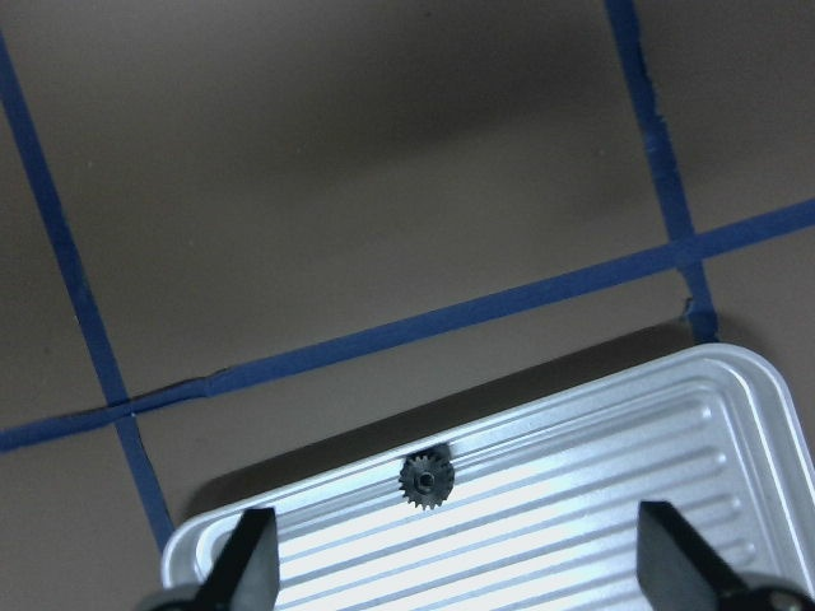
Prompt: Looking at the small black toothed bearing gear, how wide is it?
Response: 2.1 cm.

